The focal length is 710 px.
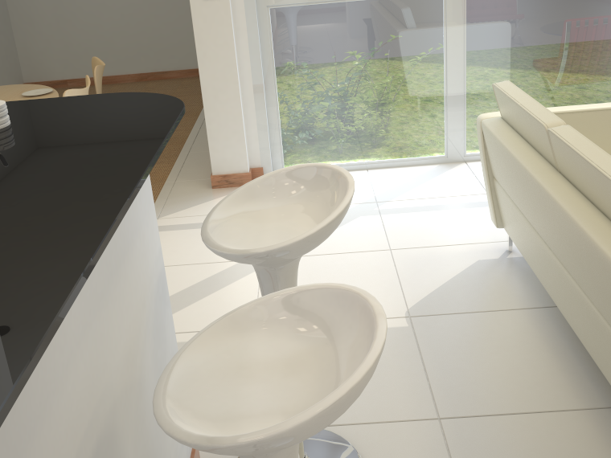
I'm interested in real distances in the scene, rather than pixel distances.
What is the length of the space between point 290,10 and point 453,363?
9.00ft

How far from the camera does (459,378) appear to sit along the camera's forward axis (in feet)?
9.14

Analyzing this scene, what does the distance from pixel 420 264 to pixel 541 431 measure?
4.31 ft

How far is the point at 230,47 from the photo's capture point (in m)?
4.58

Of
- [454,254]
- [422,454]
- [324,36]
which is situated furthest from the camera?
[324,36]

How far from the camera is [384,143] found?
5027 millimetres

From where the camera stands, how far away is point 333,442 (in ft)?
8.05

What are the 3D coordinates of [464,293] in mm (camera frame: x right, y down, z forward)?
(744, 301, 3377)

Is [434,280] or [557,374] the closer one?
[557,374]

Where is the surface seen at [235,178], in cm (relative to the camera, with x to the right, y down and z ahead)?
(-49, -35, 494)

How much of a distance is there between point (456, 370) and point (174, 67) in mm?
6865

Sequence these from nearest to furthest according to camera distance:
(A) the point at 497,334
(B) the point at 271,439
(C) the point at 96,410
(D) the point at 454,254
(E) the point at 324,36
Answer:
(B) the point at 271,439
(C) the point at 96,410
(A) the point at 497,334
(D) the point at 454,254
(E) the point at 324,36

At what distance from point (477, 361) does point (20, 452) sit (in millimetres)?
2117

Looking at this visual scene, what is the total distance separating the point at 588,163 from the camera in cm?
226

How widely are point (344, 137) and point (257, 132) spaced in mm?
616

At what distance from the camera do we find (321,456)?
2376mm

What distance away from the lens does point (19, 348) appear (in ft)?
2.99

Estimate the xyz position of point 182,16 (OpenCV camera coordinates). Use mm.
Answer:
(-1499, -2600, 8543)

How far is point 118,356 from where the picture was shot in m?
1.62

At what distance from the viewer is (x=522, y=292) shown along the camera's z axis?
132 inches

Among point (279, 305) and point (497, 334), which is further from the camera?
point (497, 334)

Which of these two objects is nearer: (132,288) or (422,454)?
(132,288)

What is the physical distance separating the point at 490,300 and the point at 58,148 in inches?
86.3
